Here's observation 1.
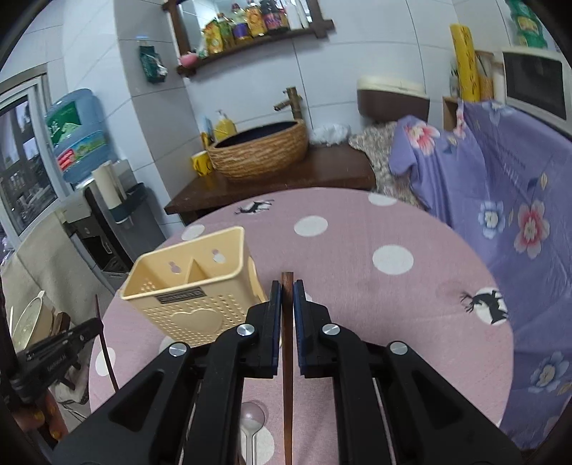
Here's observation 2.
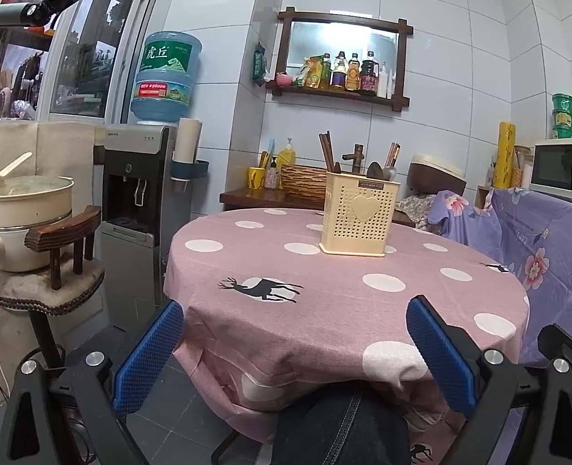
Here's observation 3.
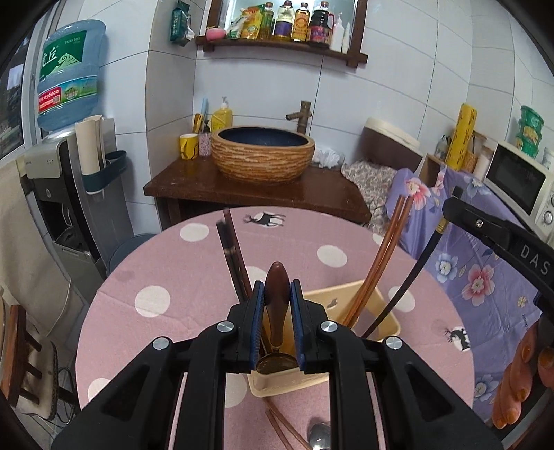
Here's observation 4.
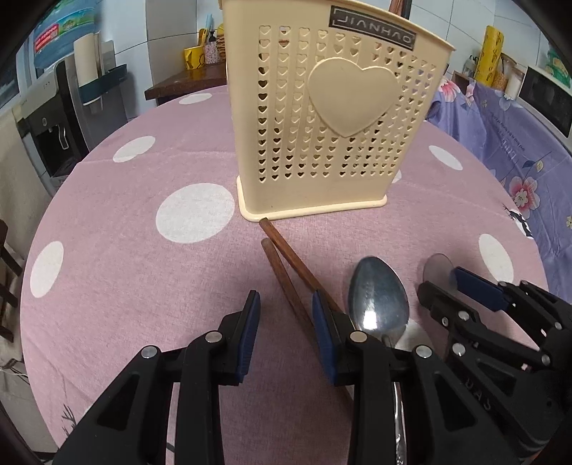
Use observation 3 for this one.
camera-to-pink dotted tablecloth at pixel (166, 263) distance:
383 mm
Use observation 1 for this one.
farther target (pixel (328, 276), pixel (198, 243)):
Pixel (328, 276)
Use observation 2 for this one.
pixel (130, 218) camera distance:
1020 mm
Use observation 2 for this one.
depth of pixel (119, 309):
1095 mm
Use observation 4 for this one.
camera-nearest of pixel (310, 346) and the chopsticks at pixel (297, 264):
Pixel (310, 346)
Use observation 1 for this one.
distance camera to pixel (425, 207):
533 mm
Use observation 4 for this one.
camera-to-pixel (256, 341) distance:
113 mm
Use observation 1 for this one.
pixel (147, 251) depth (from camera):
864 mm
